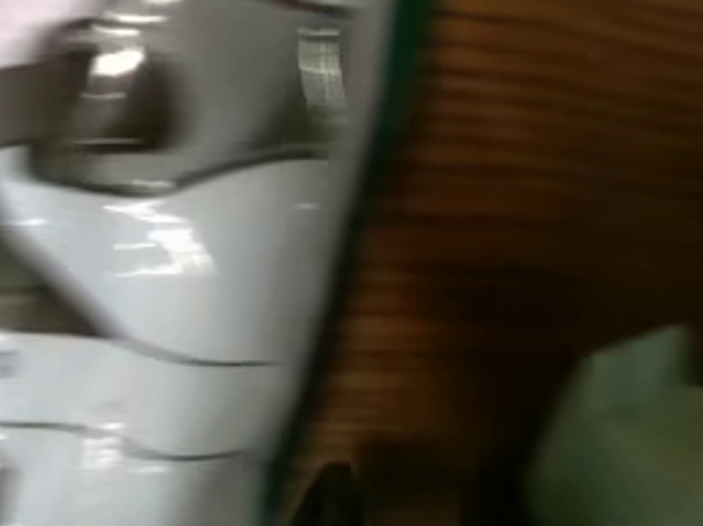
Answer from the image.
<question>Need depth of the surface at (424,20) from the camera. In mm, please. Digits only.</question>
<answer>97</answer>
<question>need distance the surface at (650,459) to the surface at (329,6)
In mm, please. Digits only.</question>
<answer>60</answer>
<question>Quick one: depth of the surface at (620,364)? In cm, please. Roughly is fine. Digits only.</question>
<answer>11</answer>
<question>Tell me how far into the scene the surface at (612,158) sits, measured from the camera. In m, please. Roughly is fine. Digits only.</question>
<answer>0.11</answer>
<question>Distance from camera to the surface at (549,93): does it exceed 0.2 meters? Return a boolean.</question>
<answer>False</answer>
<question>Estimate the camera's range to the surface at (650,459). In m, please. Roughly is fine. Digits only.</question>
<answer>0.10</answer>
